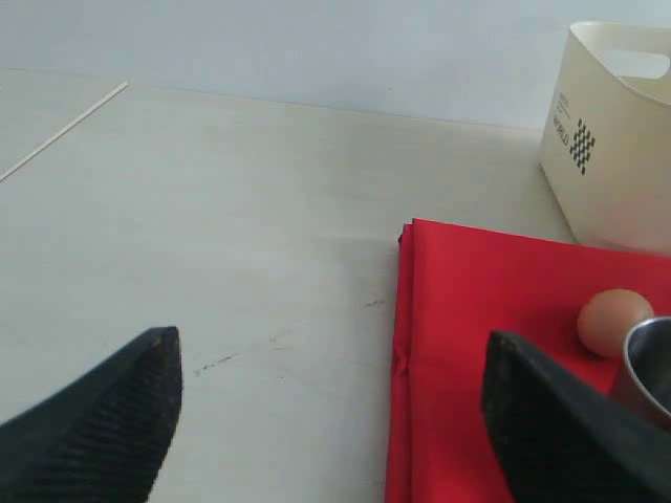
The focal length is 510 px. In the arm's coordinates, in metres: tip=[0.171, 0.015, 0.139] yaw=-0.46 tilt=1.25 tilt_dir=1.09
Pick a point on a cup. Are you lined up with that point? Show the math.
Cup: pixel (650, 357)
Spot straight below the gripper: below the picture
Gap right in the picture ~ 0.161 m
Gap up in the picture ~ 0.087 m
Picture right, in the arm's axes = (cos(yaw), sin(yaw)) = (cos(-0.46), sin(-0.46)) = (0.896, -0.444)
Picture up, in the arm's axes = (-sin(yaw), cos(yaw)) = (0.444, 0.896)
Move = gap right * picture right + gap up * picture up = 0.161 * (0.896, -0.444) + 0.087 * (0.444, 0.896) = (0.183, 0.006) m
New position = tip + move = (0.171, 0.015) + (0.183, 0.006) = (0.354, 0.021) m
Length of the move = sqrt(0.183**2 + 0.006**2) = 0.183 m
Lined up (within 0.02 m)? 0.183 >= 0.02, so no
